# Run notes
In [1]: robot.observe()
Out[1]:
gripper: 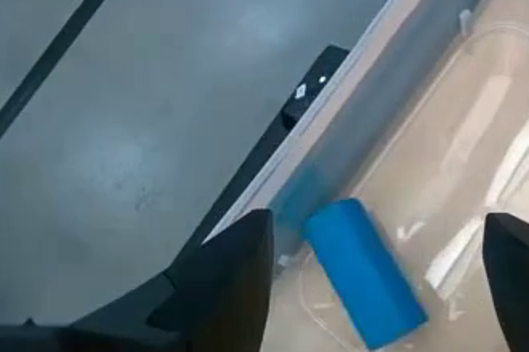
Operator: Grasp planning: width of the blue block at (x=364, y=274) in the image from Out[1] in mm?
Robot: Around 30 mm across.
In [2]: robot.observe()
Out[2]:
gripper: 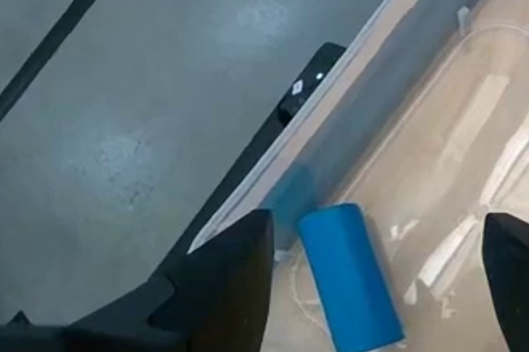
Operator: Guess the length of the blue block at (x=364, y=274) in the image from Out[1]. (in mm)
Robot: 63 mm or so.
